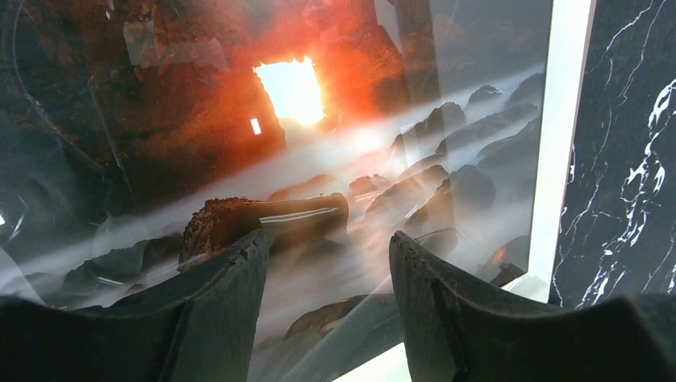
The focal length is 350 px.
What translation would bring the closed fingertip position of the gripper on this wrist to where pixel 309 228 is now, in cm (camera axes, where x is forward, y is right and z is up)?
(0.8, -0.8, 0.2)

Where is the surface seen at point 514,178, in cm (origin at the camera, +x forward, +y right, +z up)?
(19.9, 10.6, 0.9)

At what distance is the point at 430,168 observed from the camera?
17.0cm

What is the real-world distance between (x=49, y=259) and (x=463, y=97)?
18.0 centimetres

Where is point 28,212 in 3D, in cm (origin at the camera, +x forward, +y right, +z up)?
(11.2, -10.0, -0.6)

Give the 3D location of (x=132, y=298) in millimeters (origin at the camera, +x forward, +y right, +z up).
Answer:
(76, -44, -23)

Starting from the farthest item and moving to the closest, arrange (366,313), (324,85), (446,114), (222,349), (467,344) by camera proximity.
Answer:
(366,313) > (446,114) > (324,85) > (222,349) > (467,344)

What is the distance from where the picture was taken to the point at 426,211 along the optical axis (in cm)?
18.1

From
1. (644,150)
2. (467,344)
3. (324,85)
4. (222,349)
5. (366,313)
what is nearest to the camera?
(467,344)

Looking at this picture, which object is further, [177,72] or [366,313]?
[366,313]

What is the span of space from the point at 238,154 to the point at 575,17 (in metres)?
0.176

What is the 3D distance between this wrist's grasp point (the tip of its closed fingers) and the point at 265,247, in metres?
0.027

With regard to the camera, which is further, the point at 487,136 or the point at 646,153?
the point at 646,153

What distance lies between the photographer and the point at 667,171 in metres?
0.272

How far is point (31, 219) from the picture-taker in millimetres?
113

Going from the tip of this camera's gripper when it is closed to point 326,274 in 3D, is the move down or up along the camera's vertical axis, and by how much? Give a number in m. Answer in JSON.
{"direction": "down", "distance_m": 0.023}

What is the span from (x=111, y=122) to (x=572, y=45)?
0.695 ft

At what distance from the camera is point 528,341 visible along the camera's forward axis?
4.8cm

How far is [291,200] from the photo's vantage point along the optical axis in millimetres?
148

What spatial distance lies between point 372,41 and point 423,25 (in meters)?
0.024

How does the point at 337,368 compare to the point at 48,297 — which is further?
the point at 337,368

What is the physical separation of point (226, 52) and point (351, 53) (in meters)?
0.046

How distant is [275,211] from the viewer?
0.147m

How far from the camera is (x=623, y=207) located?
268 mm

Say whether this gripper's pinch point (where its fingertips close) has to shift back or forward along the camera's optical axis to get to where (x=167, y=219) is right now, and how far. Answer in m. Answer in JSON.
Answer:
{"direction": "back", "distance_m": 0.019}

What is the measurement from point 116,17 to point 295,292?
13.0 cm

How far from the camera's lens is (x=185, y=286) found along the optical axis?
8.4 cm
